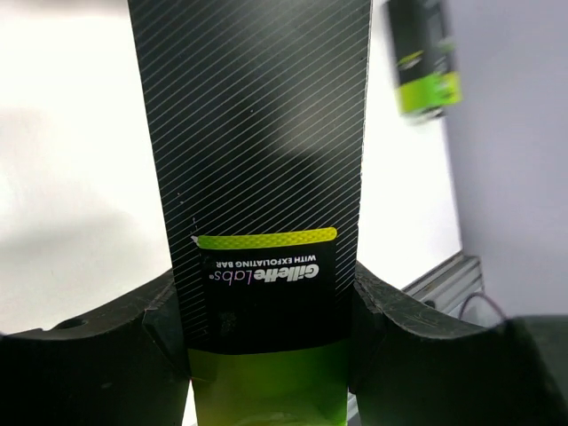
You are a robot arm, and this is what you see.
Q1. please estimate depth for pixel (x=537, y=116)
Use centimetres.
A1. roughly 59.1 cm

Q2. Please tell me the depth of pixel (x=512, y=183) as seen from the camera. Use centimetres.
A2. roughly 64.6 cm

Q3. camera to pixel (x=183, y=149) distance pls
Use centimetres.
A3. roughly 8.1 cm

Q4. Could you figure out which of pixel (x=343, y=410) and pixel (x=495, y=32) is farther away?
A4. pixel (x=495, y=32)

